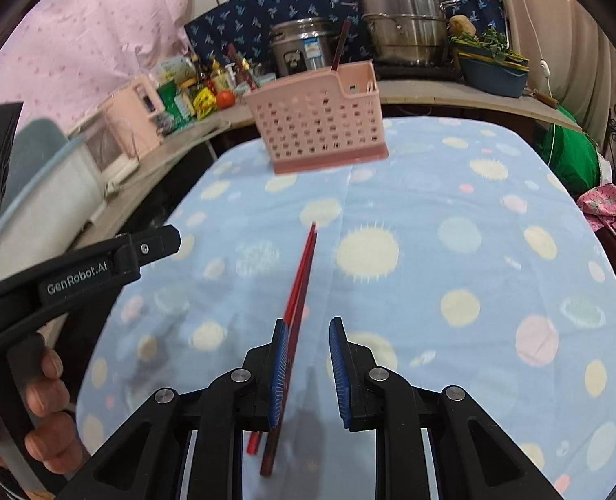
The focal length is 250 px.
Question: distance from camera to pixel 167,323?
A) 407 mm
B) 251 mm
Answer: B

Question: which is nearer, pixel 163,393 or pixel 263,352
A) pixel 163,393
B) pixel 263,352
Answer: A

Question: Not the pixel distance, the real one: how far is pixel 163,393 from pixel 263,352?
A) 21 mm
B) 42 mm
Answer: B

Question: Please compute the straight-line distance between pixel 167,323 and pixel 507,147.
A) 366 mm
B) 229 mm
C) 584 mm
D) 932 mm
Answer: C

